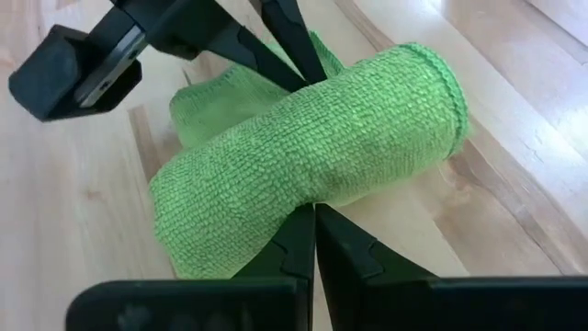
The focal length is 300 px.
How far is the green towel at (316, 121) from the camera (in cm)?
11.1
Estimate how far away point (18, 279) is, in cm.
16.0
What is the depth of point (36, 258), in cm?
16.3
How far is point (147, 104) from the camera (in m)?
0.20
